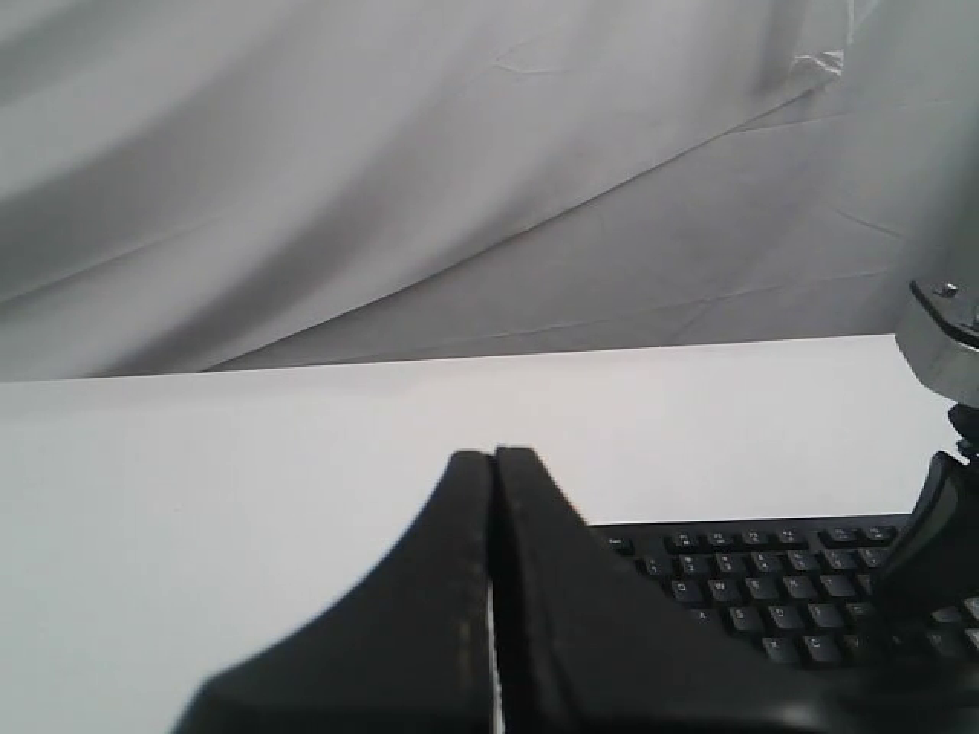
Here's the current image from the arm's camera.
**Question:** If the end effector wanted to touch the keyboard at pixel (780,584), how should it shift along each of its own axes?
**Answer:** 10.5 centimetres right, 11.1 centimetres down, 12.6 centimetres forward

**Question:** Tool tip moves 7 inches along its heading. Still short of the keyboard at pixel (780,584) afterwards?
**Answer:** no

